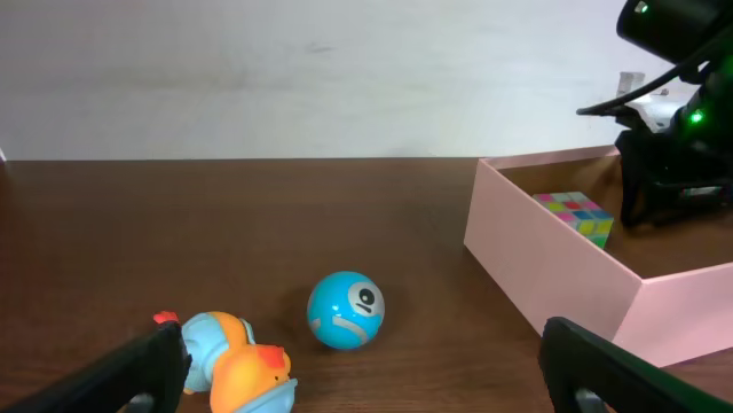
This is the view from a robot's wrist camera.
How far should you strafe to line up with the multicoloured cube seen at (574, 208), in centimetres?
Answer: 20.3 to the right
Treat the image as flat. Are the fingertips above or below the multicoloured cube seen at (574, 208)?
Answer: Below.
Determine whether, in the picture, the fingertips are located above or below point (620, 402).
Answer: Above.
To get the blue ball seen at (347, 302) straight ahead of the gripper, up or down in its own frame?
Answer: down
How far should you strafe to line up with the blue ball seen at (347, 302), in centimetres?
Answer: 1.3 to the left
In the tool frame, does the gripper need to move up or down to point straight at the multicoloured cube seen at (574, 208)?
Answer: down
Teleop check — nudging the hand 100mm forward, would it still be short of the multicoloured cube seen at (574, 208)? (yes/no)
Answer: Yes.
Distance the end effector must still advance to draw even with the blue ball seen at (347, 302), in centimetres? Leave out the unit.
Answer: 13.4
